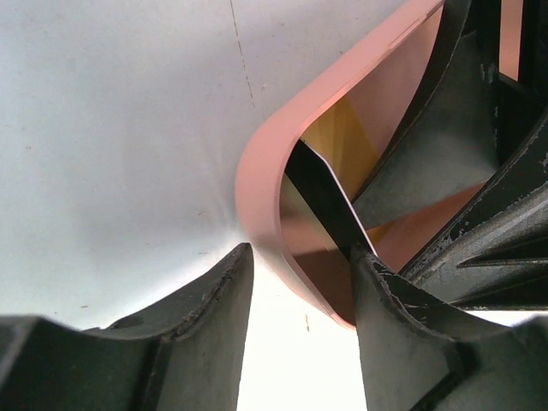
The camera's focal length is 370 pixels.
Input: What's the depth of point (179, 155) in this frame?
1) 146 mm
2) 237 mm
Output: 1
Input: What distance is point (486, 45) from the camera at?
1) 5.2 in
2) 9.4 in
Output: 1
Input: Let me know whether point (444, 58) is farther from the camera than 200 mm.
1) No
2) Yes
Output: 1
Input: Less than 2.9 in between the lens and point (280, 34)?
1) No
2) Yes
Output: 1
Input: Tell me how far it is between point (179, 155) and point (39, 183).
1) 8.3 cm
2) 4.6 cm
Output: 2
